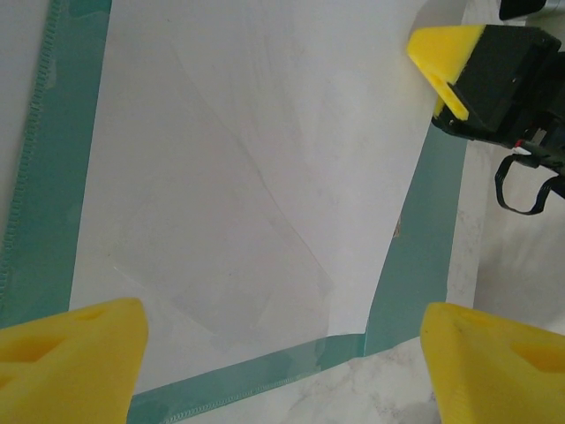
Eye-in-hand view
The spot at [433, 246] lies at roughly 411 millimeters from the camera.
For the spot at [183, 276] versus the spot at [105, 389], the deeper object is the spot at [183, 276].
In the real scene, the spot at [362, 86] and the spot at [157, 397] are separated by 222 millimeters, point to point.
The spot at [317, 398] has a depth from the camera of 251 millimeters.
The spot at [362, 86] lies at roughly 242 millimeters from the camera.
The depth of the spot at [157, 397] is 152 millimeters.
